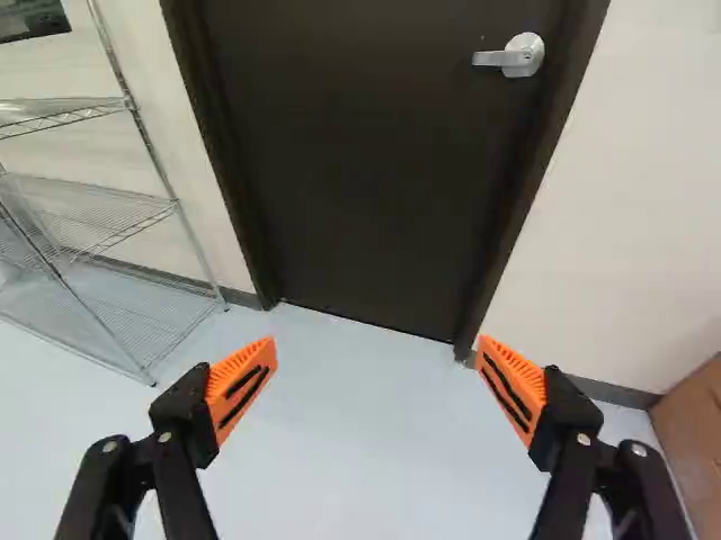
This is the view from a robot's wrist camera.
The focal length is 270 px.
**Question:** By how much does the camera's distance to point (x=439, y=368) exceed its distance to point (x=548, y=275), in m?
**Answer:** 0.30

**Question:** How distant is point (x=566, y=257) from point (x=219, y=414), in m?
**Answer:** 0.89

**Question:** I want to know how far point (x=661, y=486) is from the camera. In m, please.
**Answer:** 0.08

